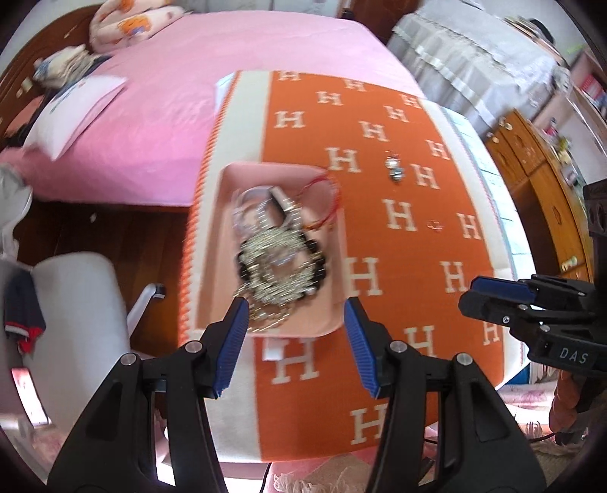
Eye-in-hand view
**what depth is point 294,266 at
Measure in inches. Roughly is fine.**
10 inches.

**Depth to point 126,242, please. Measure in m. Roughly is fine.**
0.89 metres.

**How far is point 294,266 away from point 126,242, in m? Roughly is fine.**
1.03 metres.

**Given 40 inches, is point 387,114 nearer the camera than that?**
Yes.

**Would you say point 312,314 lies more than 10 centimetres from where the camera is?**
Yes.

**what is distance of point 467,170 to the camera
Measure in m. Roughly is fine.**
0.39 metres.

